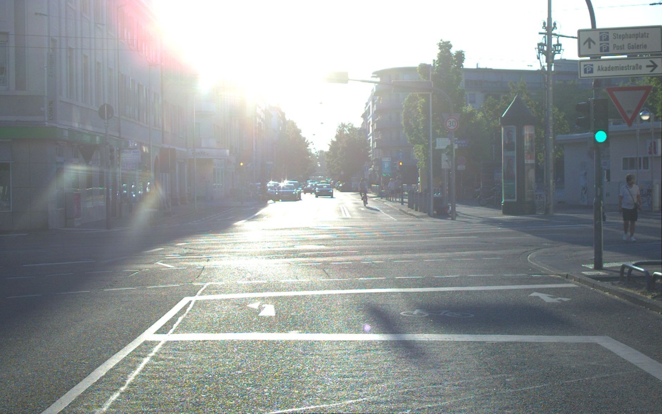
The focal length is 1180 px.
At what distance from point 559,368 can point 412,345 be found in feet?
5.80

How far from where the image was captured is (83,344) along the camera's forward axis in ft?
38.1

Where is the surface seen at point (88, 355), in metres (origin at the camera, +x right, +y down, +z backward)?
(-2.23, 1.40, -10.94)

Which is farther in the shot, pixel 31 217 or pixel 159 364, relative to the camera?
pixel 31 217

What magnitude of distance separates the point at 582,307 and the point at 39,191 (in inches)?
1201

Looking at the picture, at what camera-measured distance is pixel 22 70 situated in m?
42.2

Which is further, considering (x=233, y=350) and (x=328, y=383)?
(x=233, y=350)

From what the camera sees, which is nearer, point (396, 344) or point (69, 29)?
point (396, 344)

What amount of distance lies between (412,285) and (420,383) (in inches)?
349

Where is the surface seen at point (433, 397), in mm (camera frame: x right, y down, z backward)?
(764, 1413, -8639)

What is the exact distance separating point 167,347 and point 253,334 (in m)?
1.25

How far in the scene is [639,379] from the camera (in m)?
9.62

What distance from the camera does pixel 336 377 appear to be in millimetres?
9445

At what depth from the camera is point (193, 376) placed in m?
9.56

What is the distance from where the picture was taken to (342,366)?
33.3 ft

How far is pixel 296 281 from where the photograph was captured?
18.9 m

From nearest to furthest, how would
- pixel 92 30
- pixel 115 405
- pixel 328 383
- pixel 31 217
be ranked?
1. pixel 115 405
2. pixel 328 383
3. pixel 31 217
4. pixel 92 30

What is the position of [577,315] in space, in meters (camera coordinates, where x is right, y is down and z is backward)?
(3.00, 1.35, -14.26)

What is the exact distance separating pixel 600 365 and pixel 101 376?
4314 millimetres

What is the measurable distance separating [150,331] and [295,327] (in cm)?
154

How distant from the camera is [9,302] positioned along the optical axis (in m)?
16.4

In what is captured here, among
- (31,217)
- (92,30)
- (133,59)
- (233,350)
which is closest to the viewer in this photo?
(233,350)

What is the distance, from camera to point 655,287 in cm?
1768
